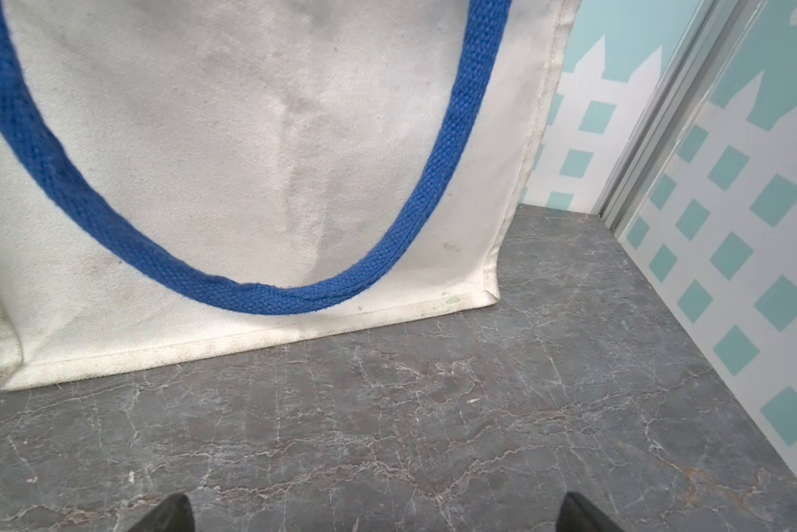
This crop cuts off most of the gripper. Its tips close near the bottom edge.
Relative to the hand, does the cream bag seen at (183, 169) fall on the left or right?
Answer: left
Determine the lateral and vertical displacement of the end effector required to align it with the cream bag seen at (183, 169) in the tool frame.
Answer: left 8.7 cm; up 6.5 cm
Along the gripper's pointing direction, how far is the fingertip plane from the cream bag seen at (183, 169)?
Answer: ~11.3 cm
